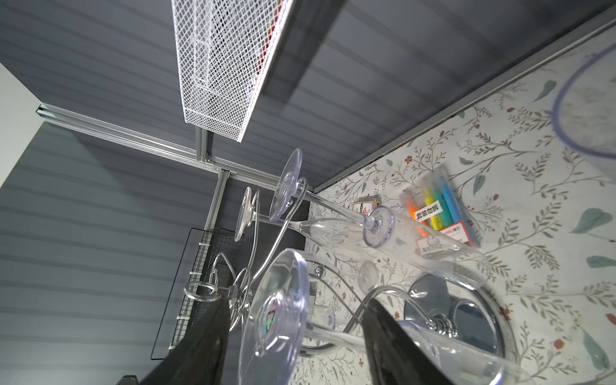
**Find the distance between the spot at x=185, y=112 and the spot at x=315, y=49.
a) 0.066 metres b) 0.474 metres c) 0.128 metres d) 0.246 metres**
d)

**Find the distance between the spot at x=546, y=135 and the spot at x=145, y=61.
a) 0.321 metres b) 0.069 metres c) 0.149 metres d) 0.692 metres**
d)

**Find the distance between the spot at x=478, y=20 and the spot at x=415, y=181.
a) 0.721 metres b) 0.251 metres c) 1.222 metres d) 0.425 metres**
b)

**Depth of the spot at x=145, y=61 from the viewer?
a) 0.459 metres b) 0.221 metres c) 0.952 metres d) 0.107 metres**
a)

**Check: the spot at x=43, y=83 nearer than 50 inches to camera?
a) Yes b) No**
a)

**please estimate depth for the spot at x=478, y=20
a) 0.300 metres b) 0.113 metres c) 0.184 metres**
a)

